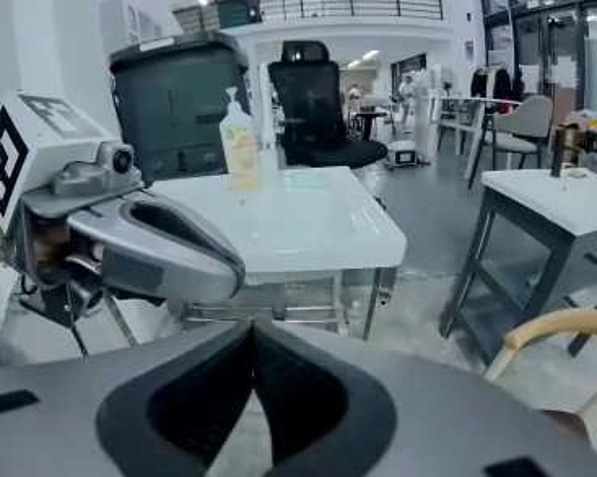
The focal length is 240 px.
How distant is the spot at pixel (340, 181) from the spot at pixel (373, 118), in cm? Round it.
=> 100 centimetres
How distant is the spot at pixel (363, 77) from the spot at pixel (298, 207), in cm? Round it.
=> 634 centimetres
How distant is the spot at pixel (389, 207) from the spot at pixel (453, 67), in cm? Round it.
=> 567 centimetres
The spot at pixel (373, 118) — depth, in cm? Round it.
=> 144 centimetres
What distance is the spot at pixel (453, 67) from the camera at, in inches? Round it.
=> 183 inches
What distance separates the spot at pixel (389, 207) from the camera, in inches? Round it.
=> 67 inches
